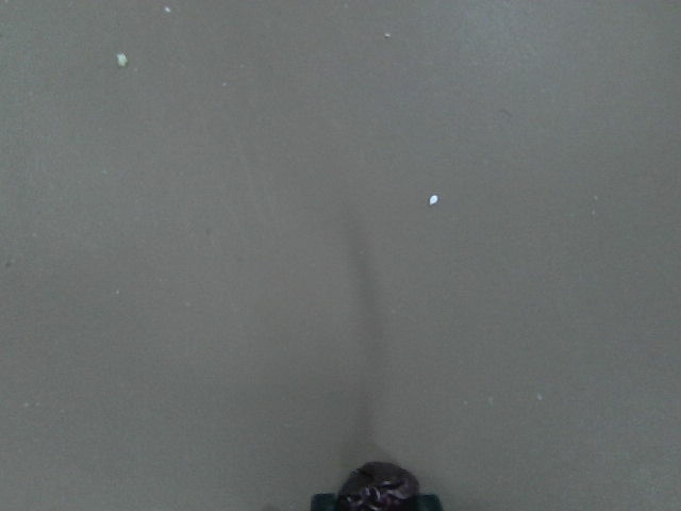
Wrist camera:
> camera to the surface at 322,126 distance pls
6.5 inches
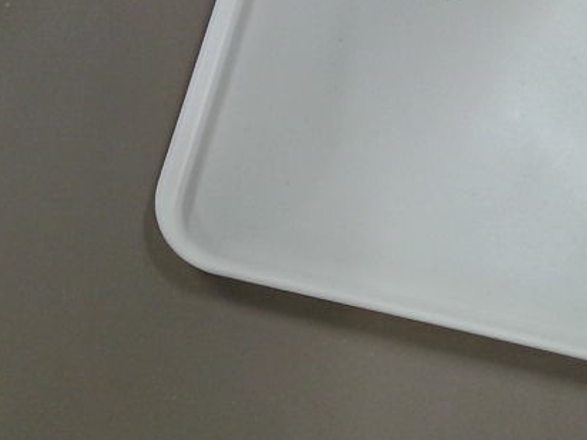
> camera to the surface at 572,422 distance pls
10.6 inches
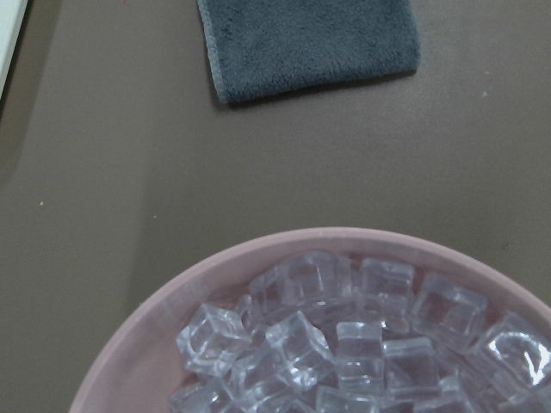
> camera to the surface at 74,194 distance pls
9.9 inches
